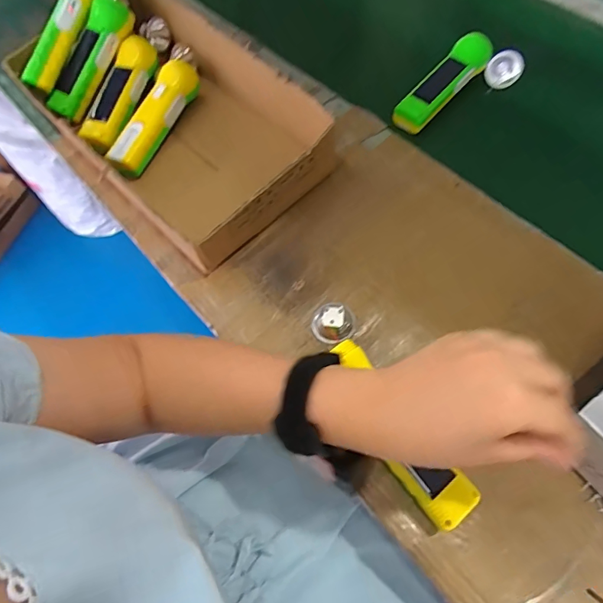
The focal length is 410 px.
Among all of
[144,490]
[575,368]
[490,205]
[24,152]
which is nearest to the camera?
[144,490]

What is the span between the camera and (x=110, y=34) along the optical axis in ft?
1.69

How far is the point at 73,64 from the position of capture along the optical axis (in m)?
0.54

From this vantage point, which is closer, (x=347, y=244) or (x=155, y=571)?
(x=155, y=571)

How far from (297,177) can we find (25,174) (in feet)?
3.38

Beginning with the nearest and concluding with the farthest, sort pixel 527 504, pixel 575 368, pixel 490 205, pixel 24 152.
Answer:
pixel 527 504 → pixel 575 368 → pixel 490 205 → pixel 24 152

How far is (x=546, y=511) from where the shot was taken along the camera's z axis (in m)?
0.36

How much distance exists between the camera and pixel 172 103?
0.50 m

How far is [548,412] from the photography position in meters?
0.23

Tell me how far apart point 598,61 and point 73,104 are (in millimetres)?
889

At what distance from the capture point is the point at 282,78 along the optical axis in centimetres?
46.1

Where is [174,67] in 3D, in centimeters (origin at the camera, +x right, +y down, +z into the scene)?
(-16.9, -31.2, 52.9)

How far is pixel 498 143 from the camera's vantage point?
0.88 m

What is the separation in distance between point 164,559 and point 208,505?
183 mm

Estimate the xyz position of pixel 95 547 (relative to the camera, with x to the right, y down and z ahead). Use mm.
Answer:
(-96, 114, 205)

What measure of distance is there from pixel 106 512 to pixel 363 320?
279 mm

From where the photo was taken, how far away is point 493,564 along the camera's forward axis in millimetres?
348

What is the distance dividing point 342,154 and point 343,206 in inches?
3.21

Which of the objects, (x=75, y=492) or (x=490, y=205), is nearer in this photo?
(x=75, y=492)

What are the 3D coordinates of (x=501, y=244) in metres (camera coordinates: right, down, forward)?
(0.217, -0.063, 0.446)

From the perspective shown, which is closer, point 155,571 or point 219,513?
point 155,571

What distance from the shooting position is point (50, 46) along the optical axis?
50.6 centimetres

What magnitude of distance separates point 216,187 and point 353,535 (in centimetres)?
41.8
